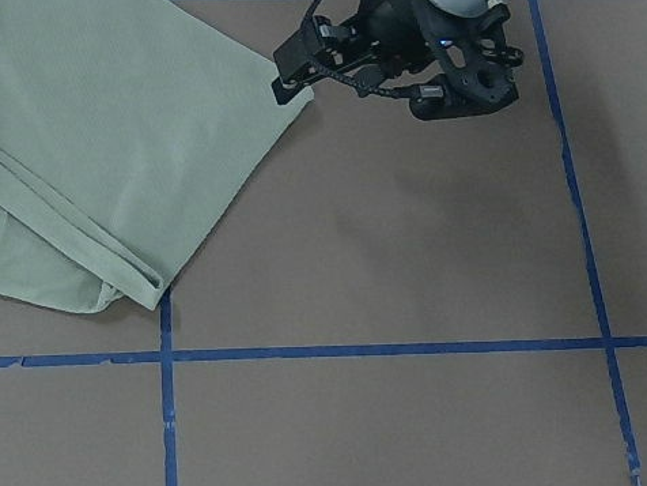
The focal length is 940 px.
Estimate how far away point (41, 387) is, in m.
0.815
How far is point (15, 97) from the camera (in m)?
0.929
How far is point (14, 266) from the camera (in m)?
0.856
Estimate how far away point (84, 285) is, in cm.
85.1
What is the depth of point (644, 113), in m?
0.966
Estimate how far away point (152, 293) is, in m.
0.823
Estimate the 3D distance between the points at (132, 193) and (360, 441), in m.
0.307
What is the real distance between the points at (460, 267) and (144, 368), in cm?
30.8
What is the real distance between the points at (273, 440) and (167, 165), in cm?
27.7
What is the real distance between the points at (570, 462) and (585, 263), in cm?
19.1
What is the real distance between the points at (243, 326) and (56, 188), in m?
0.221
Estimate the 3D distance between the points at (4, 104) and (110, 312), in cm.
24.4
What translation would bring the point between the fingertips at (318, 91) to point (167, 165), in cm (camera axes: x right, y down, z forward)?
-13.6, 5.7, 9.0
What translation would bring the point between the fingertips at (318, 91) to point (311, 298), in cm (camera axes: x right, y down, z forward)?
-0.2, 18.1, 5.0
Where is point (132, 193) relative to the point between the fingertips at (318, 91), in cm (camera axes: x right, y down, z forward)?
-16.8, 8.5, 7.4
